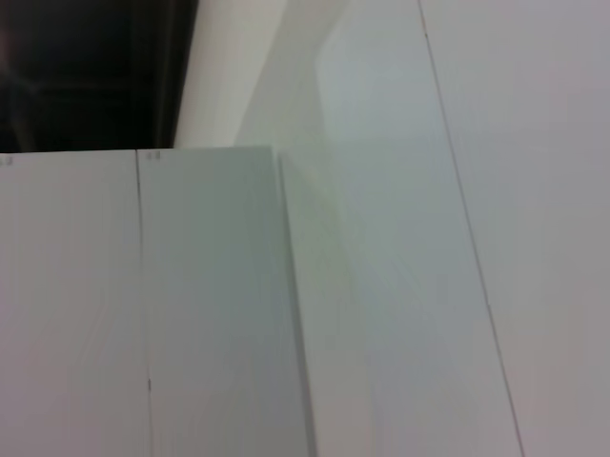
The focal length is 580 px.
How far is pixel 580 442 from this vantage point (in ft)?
1.661

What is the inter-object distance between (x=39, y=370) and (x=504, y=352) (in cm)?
102.7

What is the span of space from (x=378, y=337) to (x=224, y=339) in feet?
1.763

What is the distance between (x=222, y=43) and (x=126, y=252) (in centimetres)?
89.3

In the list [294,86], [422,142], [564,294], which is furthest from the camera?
[294,86]

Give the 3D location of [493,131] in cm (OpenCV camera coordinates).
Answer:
(18.5, -10.0, 59.2)

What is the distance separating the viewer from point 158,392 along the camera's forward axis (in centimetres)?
125.9

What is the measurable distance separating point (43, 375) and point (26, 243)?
0.304 meters

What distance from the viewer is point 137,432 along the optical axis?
1229 mm

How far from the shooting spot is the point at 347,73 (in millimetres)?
945

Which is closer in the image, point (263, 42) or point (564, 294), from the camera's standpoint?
point (564, 294)

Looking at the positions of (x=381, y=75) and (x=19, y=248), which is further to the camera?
(x=19, y=248)

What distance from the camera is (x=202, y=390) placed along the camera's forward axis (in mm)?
1270

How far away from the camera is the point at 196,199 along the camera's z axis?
55.90 inches

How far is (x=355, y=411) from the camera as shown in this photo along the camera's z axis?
38.63 inches

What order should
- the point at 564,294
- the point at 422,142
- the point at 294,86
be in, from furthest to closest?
the point at 294,86 → the point at 422,142 → the point at 564,294

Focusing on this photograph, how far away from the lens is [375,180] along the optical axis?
86.2cm

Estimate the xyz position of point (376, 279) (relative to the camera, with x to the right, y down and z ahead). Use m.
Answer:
(0.099, 0.075, 0.870)

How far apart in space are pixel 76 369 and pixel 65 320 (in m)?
0.113

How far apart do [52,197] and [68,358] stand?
15.08 inches

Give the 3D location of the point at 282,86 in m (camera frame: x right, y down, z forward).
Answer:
(-0.065, -0.325, 1.303)

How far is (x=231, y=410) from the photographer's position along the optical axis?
126.3 cm

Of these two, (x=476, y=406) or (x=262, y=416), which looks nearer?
(x=476, y=406)
